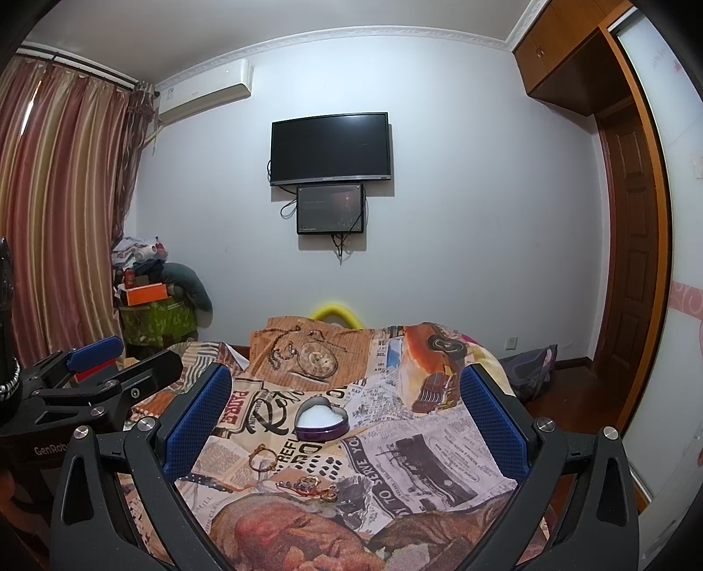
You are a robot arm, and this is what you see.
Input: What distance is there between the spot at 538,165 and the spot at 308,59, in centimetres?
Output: 173.6 cm
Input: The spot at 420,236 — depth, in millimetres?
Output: 1536 mm
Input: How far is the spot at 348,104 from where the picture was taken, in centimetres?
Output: 143.2 cm
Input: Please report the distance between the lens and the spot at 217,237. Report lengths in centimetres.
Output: 170.4 cm
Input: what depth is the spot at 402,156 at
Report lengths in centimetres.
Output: 145.9 cm
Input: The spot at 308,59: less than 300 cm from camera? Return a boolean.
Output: True
